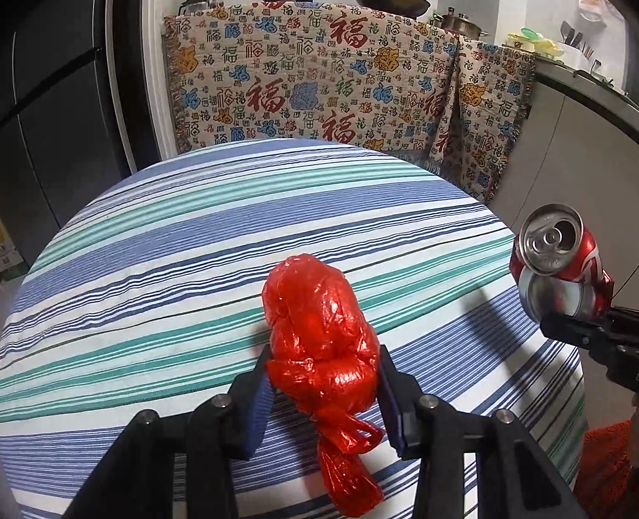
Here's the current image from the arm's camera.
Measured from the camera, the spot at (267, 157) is 36.6 centimeters away.
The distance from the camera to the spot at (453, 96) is 71.5 centimeters.
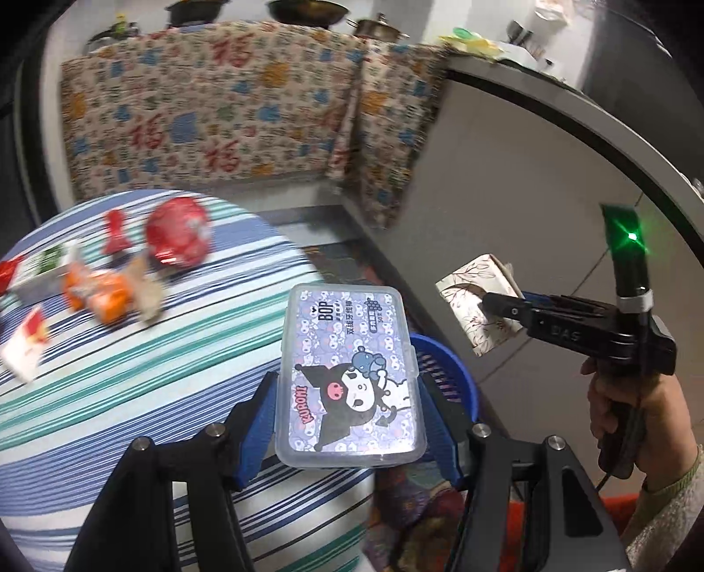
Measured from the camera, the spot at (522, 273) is 47.4 centimeters away.
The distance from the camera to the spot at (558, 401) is 41.4 centimeters.
